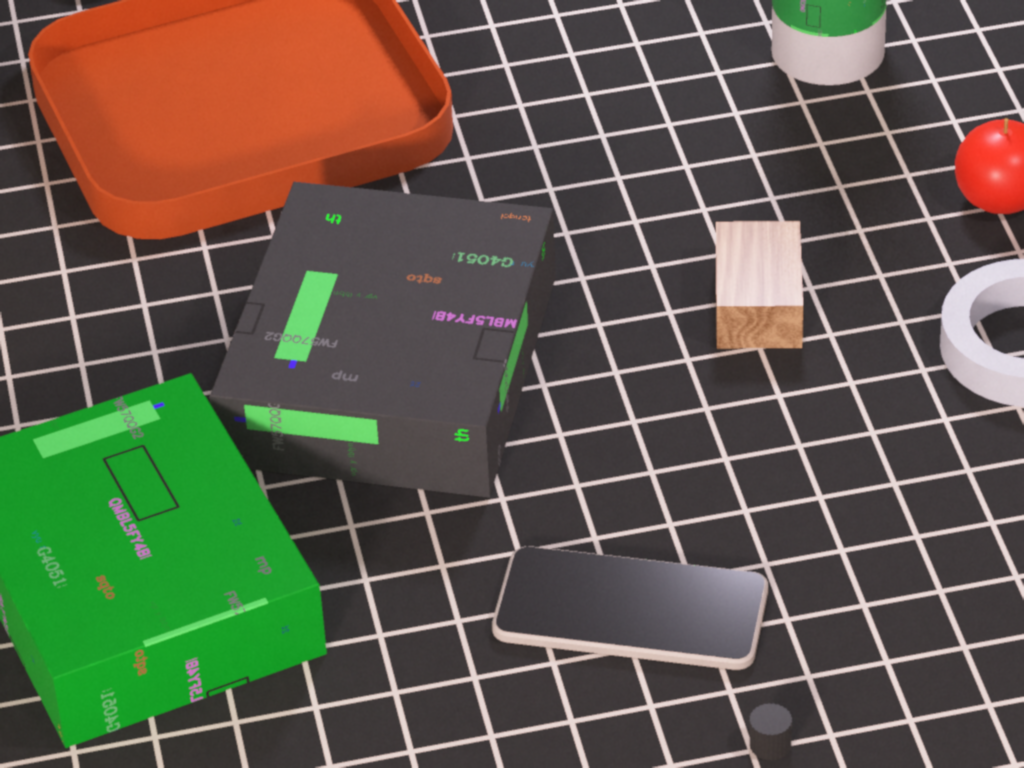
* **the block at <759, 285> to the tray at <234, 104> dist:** 0.4m
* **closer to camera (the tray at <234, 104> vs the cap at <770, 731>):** the cap
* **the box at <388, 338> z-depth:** 2.2m
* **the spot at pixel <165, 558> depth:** 2.0m
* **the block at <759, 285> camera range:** 2.2m
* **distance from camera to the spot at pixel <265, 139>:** 2.4m
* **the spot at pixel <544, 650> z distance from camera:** 2.1m
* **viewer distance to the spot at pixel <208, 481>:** 2.1m
